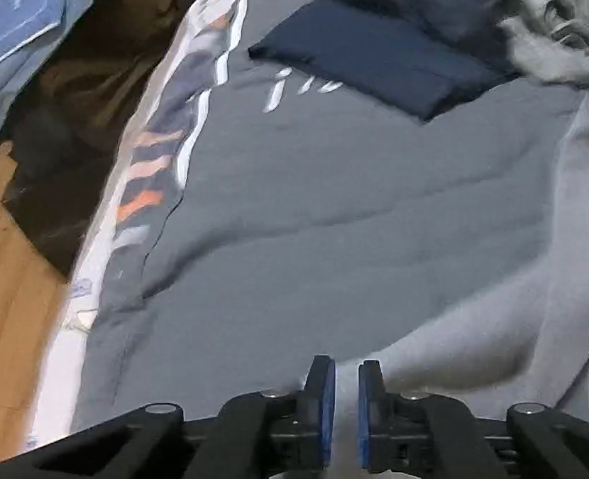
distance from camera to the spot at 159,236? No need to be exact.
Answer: Its depth is about 0.45m.
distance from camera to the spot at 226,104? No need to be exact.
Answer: Its depth is about 0.56m.
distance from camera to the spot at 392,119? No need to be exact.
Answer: Its depth is about 0.46m.
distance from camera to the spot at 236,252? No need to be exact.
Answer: Its depth is about 0.41m.
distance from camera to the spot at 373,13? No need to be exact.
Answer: Its depth is about 0.59m.
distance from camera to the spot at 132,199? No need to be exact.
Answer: Its depth is about 0.51m.
